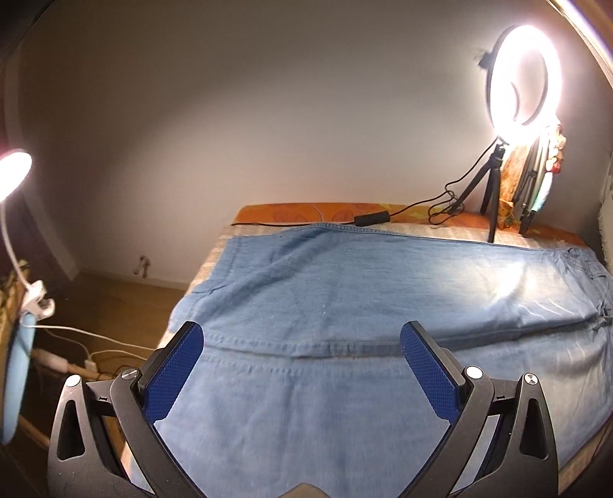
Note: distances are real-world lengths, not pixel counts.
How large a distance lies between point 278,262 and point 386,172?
0.281 meters

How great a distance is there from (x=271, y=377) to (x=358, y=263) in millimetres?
206

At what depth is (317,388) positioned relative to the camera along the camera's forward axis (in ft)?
0.705

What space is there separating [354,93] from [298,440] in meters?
0.504

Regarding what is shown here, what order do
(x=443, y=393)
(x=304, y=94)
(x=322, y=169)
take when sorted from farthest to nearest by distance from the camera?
1. (x=322, y=169)
2. (x=304, y=94)
3. (x=443, y=393)

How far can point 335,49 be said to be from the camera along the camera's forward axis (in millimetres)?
295

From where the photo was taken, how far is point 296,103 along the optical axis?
0.374 metres

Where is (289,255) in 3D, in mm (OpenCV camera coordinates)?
(-22, 5, 370)

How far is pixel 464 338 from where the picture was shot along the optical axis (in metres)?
0.229

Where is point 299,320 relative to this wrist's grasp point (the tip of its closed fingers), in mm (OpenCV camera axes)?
(-4, 49, 151)

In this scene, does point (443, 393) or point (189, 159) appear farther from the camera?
point (189, 159)

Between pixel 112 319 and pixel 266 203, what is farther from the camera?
pixel 112 319

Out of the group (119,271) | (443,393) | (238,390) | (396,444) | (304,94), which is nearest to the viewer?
(443,393)

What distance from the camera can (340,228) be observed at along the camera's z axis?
420mm

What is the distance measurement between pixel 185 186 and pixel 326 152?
347 millimetres

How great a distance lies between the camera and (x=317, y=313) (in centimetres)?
28.7

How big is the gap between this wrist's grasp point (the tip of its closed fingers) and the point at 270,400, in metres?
0.145

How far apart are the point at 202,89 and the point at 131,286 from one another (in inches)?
31.60

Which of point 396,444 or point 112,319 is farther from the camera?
point 112,319

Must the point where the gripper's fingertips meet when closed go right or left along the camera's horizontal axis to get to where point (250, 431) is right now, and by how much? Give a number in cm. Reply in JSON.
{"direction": "left", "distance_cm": 5.3}

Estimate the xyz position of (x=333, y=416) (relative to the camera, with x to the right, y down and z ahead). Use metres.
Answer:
(0.030, 0.161, 0.191)

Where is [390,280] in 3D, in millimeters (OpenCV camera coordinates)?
(123, 39, 318)

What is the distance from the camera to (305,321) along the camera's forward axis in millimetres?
280

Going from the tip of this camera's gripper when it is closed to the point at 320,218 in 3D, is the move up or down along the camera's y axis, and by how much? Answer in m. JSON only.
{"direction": "up", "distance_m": 0.100}

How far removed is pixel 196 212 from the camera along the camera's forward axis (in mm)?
559

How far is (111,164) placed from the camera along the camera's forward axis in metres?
0.482

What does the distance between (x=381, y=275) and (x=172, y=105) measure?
53.3cm
